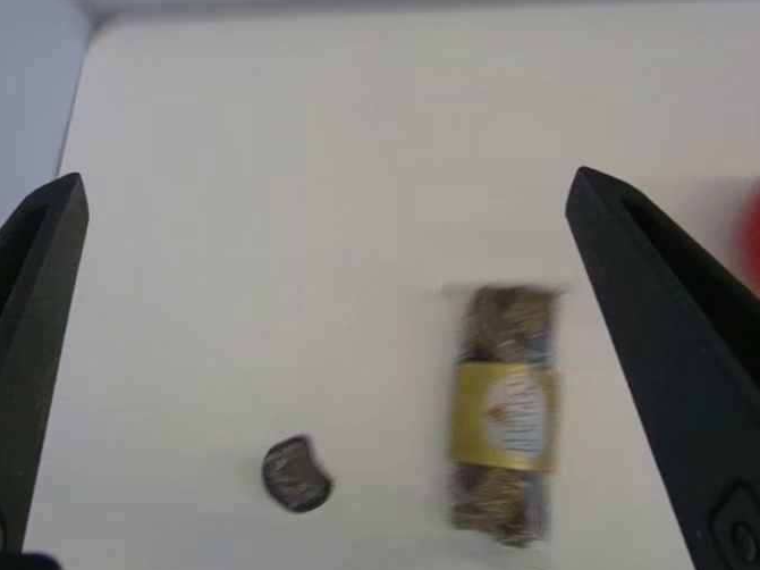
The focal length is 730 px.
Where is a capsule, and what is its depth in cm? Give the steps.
Location: (296, 471)
Endpoints: (277, 444), (312, 510)
Size in the image = √((312 - 277)² + (510 - 444)²) = 75 px
True size ≈ 3.5 cm
Depth = focal length · true size / size in the image = 730 · 3.5 / 75 = 34.1 cm
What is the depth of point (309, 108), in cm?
41.7
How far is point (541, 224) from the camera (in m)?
0.361
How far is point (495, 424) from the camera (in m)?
0.310
